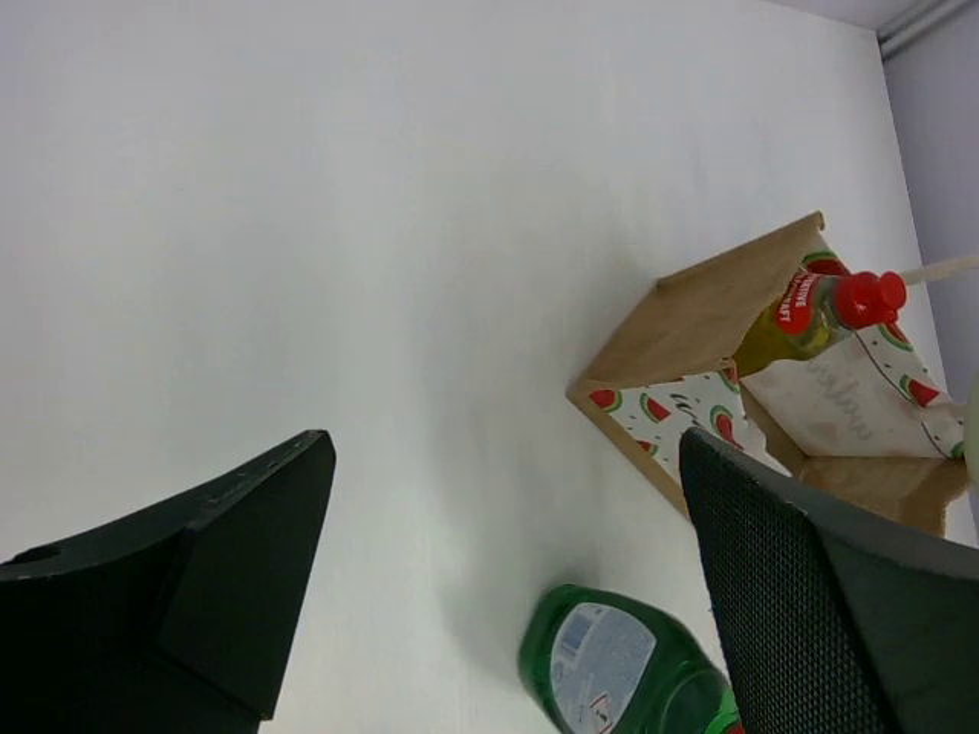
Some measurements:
### How far does the dark green bottle @ (609, 664) sit from the gripper fingertips (cm)?
23.7 centimeters

